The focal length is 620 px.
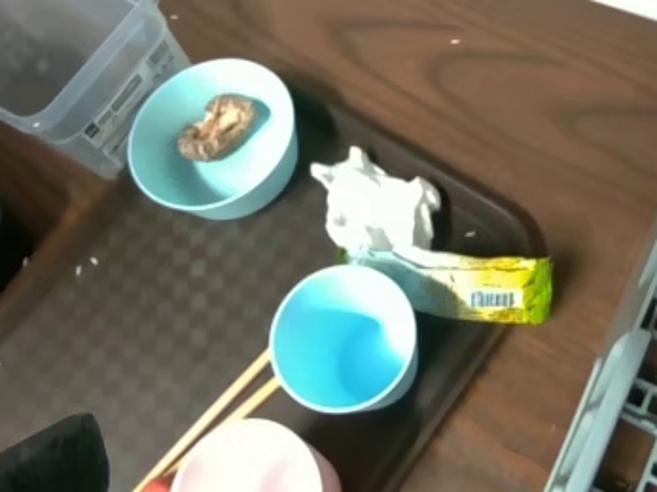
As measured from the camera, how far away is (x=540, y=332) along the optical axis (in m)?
0.374

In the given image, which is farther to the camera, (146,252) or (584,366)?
(146,252)

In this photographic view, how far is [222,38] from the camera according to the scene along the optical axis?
538 millimetres

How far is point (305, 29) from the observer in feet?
1.700

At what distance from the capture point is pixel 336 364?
382 mm

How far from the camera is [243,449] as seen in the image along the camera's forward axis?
311 mm

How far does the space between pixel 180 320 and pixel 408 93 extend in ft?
0.770

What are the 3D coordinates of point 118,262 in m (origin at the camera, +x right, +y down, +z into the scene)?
(-0.150, 0.012, 0.478)

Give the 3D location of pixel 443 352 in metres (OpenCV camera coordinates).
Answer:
(0.074, 0.068, 0.385)

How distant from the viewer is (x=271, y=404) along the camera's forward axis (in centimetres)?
40.2

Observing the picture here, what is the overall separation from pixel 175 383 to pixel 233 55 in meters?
0.269

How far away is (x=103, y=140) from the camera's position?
47.7cm

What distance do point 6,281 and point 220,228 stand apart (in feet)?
0.548

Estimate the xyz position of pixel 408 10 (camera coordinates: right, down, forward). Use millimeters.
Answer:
(66, -193, 499)

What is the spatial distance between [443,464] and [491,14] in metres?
0.342

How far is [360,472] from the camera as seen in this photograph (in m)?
0.372

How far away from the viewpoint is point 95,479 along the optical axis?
0.324 ft

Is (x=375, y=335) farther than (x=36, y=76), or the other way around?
(x=36, y=76)

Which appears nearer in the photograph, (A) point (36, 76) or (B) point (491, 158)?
(B) point (491, 158)

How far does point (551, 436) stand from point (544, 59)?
27.5cm

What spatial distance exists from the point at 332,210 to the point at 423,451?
0.164 m

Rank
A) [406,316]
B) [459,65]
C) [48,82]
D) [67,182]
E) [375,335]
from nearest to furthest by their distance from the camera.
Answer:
[406,316] < [375,335] < [459,65] < [67,182] < [48,82]

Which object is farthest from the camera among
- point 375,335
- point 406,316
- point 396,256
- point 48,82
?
point 48,82
